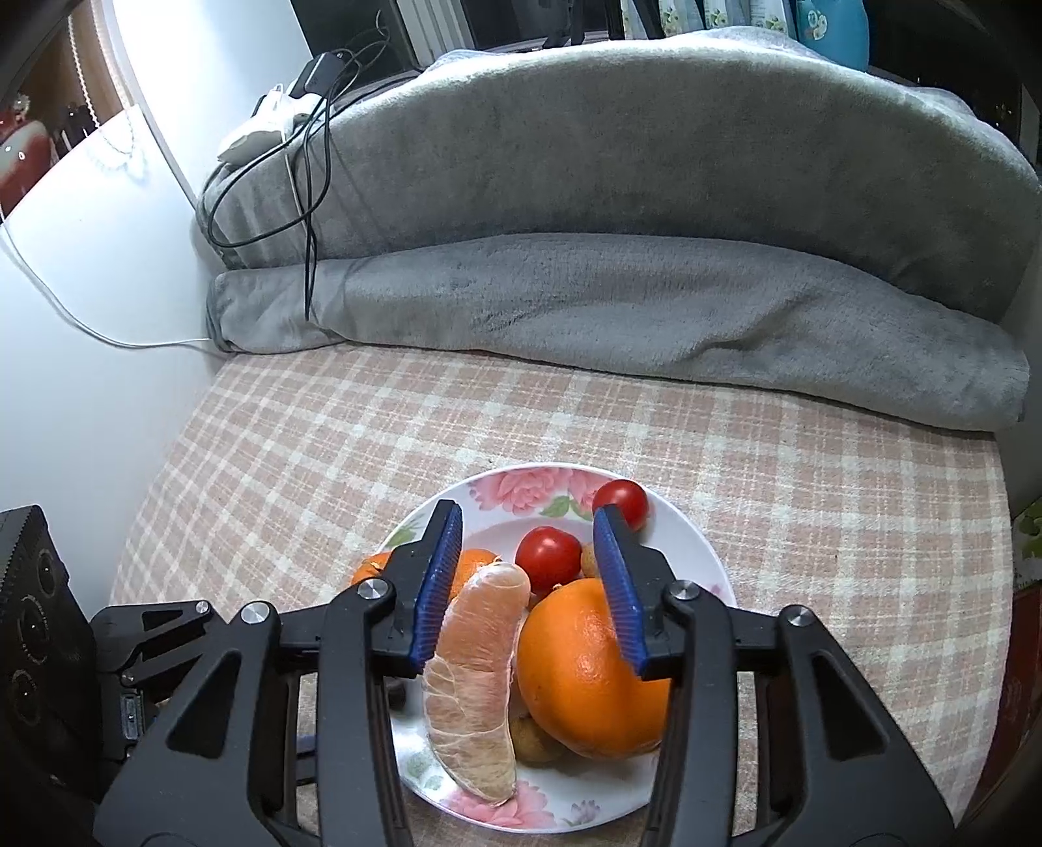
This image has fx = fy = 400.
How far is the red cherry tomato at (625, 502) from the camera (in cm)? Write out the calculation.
True span: about 2.6 cm
Endpoints: (598, 489), (648, 513)
Apparent span = sqrt((648 - 598)^2 + (513 - 489)^2) = 55 px
Depth = focal length * true span / apparent span = 400 * 2.6 / 55 = 18.9 cm
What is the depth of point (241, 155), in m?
0.302
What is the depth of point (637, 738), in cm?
9.4
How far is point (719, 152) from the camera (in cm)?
16.9
